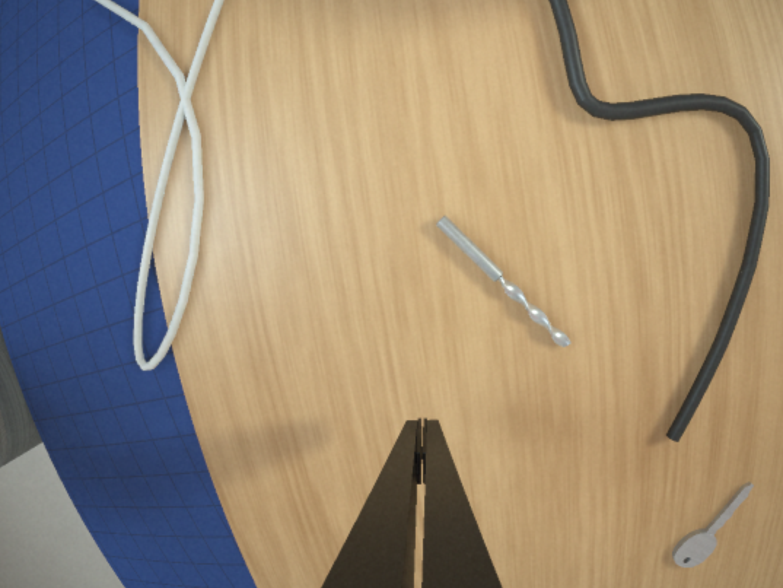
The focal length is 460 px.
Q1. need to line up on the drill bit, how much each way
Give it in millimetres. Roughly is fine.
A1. Adjust 25 mm right and 47 mm up.

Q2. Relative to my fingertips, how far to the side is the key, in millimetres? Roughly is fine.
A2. 131 mm right, more or less.

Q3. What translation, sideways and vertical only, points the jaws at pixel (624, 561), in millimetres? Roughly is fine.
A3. 92 mm right and 88 mm down, then it's aligned.

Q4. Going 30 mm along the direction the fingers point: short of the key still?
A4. no

